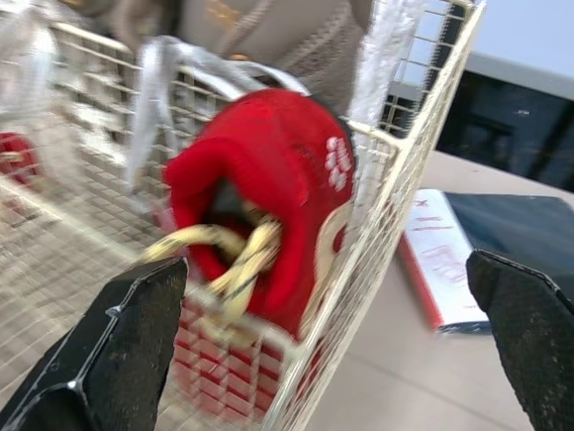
In terms of distance to the camera, between the point at (458, 211) and the point at (221, 227) the larger belongs to the point at (458, 211).
In this image, the depth of the point at (378, 133) is roughly 14.7 centimeters.
The distance between the lens and the point at (448, 389) is 26.4 centimeters.
Measured from the camera, the point at (295, 1) is 12.9 centimeters away.
Seen from the camera, the point at (141, 316) lies at a depth of 7.3 centimeters.
The point at (458, 211) and the point at (221, 227) are 33.5 centimeters apart.
The point at (382, 191) is at a depth of 13.7 centimeters.
